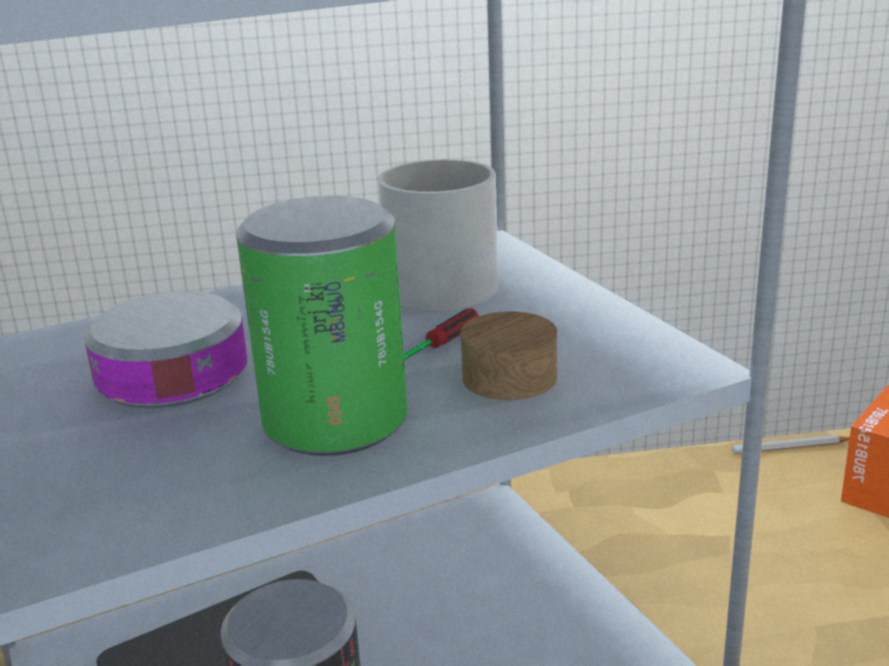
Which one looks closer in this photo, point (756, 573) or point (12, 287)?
point (756, 573)

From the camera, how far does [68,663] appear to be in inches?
27.94

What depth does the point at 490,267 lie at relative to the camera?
0.664 metres

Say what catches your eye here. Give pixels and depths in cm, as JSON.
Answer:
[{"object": "cylinder", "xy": [509, 355], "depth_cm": 53.6}, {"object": "screwdriver", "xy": [444, 331], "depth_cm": 60.6}]

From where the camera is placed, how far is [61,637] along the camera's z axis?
2.407 feet

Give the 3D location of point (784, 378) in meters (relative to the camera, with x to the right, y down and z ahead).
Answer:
(0.403, 0.054, 1.239)

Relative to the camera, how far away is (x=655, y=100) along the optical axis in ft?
3.529

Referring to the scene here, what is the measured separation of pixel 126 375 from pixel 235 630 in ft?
0.497

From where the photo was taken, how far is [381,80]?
1.030 m

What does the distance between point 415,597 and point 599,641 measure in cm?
13.6

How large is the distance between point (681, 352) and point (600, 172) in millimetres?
543

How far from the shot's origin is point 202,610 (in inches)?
29.18

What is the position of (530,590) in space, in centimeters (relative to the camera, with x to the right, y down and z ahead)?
(6.2, 18.7, 75.8)

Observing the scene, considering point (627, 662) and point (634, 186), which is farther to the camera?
point (634, 186)

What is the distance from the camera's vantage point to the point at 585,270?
1.146 metres

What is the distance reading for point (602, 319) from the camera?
2.078 feet

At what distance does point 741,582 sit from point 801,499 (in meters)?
0.285

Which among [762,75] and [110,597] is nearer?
[110,597]
